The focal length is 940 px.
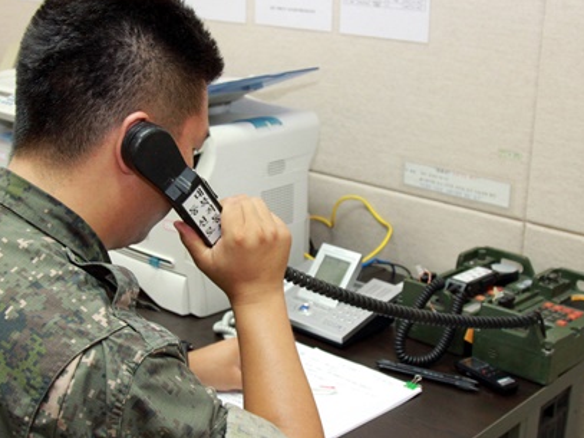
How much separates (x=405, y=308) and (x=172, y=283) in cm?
47

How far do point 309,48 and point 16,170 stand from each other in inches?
44.7

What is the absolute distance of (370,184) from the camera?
2087 millimetres

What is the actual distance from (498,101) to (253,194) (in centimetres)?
51

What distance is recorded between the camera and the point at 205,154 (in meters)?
1.74

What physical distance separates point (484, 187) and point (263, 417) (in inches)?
36.9

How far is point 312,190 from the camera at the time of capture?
7.24ft

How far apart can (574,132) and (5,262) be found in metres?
1.14

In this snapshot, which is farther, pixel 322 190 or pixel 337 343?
pixel 322 190

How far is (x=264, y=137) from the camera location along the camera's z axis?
1826 mm

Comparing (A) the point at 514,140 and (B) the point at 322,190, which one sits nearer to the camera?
(A) the point at 514,140

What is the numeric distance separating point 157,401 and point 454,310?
0.81 metres

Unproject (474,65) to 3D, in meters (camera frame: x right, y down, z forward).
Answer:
(0.36, -0.30, 1.85)

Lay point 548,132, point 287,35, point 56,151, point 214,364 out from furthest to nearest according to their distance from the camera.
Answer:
point 287,35 > point 548,132 > point 214,364 > point 56,151

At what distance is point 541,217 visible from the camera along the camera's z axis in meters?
1.83

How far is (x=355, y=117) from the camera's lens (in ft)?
6.81

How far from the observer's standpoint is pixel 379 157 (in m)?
2.06

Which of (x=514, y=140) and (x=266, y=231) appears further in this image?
(x=514, y=140)

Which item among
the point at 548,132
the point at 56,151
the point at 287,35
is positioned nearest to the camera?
the point at 56,151

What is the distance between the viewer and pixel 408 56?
195 cm

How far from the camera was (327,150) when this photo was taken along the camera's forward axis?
2.15 m

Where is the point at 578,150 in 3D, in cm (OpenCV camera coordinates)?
(53, -13, 175)

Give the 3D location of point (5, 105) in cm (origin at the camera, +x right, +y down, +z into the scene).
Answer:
(-66, -26, 217)
